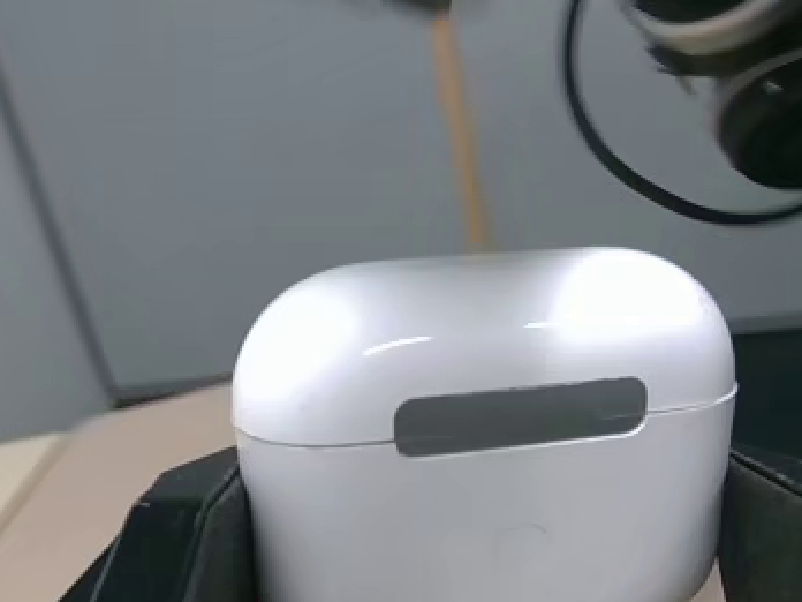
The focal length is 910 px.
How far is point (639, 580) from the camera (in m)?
0.091
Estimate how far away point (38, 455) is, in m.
0.712
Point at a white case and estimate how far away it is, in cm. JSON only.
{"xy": [487, 439], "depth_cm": 8.6}
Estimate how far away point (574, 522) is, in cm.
8.9
